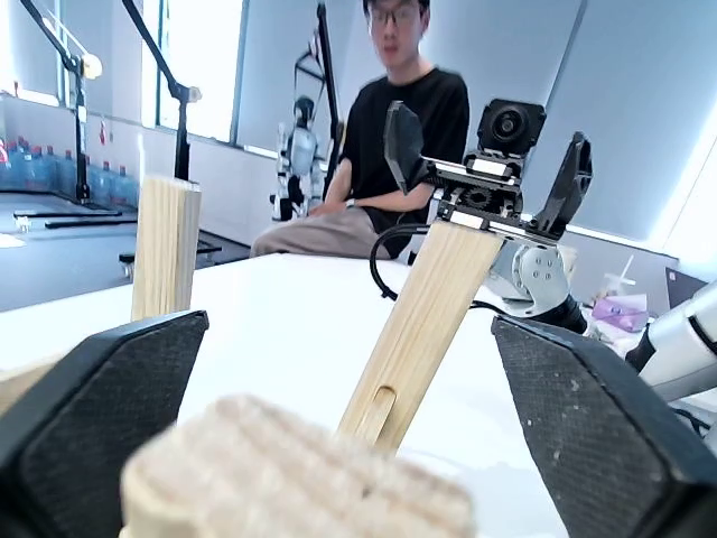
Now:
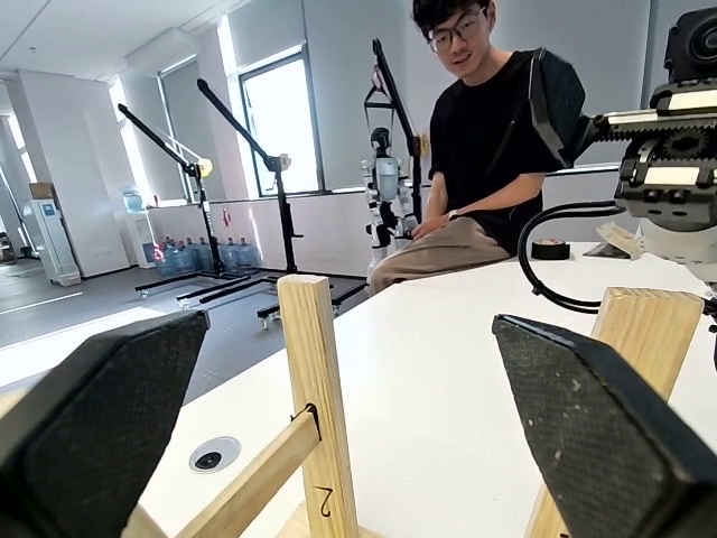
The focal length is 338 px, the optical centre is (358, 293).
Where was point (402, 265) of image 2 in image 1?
[289, 237]
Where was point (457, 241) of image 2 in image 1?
[347, 229]
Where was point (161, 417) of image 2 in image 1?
on the gripper
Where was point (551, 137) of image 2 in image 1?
moved
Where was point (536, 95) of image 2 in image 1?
moved
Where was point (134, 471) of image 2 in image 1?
on the gripper
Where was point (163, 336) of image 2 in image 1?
on the gripper
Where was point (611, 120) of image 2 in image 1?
moved
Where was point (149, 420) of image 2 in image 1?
on the gripper
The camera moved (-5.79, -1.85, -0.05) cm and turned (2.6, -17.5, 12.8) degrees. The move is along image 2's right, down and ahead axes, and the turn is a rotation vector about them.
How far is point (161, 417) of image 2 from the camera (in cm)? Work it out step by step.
In image 1: it moves with the camera, so can't triangulate
Depth by eye ≈ 7.6 cm
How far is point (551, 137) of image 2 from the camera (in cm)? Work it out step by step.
In image 1: it moved, so can't triangulate
Depth by eye ≈ 18.1 cm
